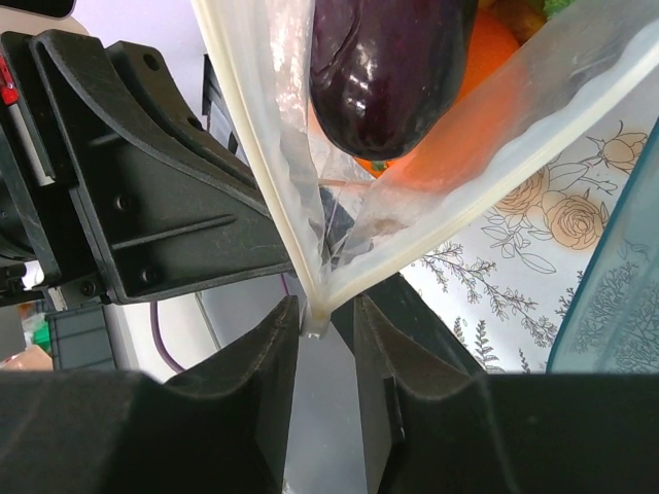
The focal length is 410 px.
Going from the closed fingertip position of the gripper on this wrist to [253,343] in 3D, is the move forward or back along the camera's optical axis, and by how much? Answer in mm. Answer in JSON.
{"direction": "back", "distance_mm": 54}

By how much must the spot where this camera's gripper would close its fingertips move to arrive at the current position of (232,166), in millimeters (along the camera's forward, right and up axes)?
(7, -36, 52)

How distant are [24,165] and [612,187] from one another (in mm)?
243

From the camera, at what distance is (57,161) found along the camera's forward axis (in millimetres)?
140

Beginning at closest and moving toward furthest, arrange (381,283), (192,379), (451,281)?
(192,379) → (451,281) → (381,283)

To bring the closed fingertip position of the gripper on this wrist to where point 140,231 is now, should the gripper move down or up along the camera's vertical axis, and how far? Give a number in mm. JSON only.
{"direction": "up", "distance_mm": 27}

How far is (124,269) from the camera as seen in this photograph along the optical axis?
0.505ft

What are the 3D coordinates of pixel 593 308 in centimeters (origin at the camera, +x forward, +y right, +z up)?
(20.2, 13.3, -2.9)

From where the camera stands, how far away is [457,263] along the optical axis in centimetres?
27.1

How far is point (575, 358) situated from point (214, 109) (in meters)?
0.587

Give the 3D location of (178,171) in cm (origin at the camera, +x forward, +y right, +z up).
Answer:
(14.8, -5.5, 2.9)

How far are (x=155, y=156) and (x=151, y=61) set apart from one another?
0.060 metres

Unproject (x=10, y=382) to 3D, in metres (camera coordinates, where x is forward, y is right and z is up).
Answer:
(0.034, -0.027, -0.011)

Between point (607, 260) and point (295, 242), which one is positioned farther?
point (607, 260)

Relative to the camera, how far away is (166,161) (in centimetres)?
14.1

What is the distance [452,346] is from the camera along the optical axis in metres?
0.289

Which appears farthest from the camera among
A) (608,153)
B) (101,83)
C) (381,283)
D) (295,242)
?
(381,283)

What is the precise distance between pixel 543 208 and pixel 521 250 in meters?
0.028

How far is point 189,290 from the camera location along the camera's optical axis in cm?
15.5

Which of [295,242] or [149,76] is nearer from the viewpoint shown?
[295,242]

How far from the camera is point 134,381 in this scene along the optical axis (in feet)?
0.110

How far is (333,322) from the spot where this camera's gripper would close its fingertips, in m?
0.285

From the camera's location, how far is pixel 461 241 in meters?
0.265

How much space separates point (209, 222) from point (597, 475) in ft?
0.457

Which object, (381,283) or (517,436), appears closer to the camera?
(517,436)

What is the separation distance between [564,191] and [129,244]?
0.204 meters

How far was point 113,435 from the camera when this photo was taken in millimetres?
31
